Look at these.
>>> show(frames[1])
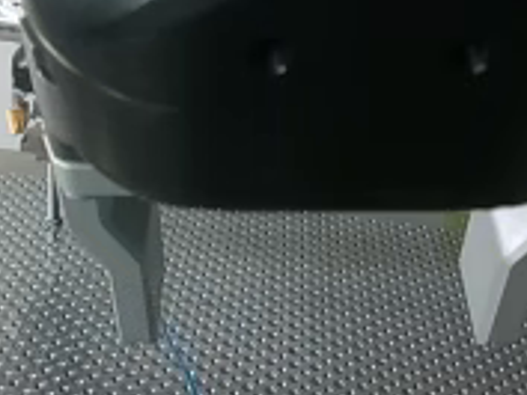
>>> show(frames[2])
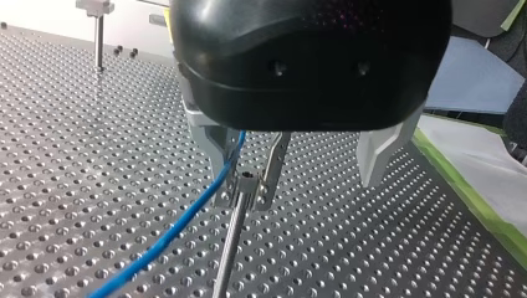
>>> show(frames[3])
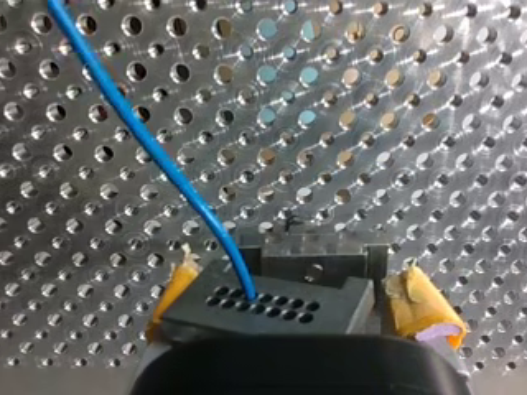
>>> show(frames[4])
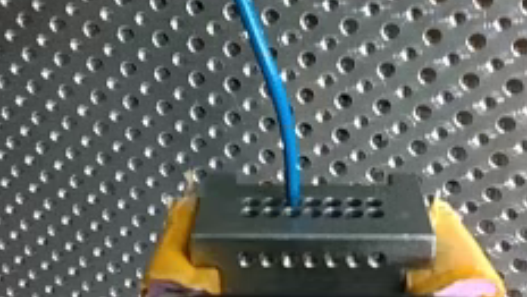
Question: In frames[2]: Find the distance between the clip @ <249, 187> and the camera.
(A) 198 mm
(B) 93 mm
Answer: A

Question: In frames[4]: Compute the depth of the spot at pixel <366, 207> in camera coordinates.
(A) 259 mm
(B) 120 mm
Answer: B

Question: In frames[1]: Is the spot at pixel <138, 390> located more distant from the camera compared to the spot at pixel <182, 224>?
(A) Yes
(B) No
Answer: B

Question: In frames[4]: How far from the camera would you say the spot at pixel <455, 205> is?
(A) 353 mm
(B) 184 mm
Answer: A

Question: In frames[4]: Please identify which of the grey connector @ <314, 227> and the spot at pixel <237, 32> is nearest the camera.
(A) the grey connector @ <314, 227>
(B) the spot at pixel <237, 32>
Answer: A

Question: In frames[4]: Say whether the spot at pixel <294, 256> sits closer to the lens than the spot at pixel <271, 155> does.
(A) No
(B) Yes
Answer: B

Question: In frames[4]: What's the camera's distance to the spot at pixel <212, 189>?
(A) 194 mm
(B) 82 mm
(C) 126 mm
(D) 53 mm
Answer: C

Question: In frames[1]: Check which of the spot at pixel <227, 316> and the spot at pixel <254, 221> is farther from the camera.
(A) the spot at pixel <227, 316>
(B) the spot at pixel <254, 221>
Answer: B

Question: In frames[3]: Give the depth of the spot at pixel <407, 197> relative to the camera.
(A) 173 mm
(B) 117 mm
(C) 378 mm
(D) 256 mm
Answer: D

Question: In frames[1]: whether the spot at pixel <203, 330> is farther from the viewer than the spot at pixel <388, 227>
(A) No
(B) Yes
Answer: A

